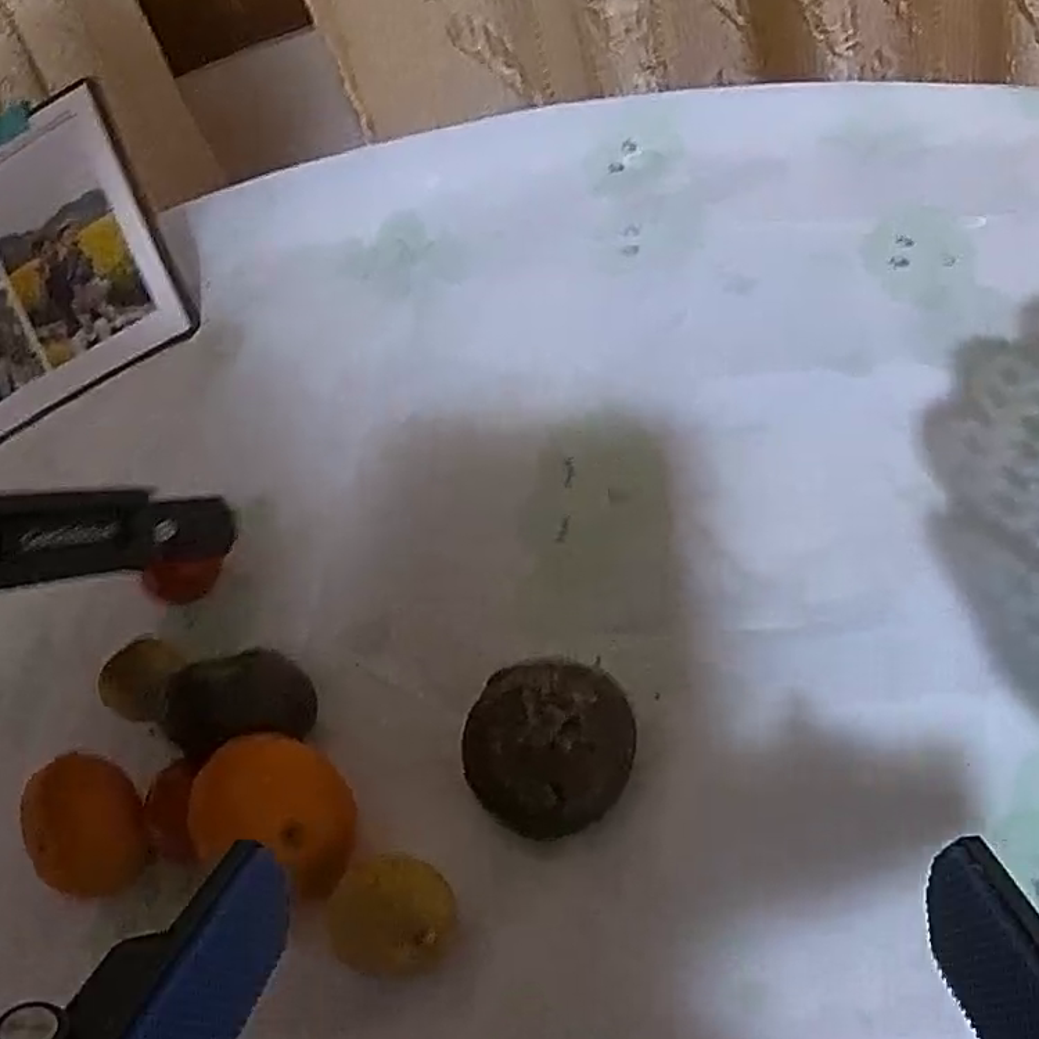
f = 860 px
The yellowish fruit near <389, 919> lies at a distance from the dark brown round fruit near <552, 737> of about 5.1 cm.
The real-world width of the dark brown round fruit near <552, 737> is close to 3.8 cm.
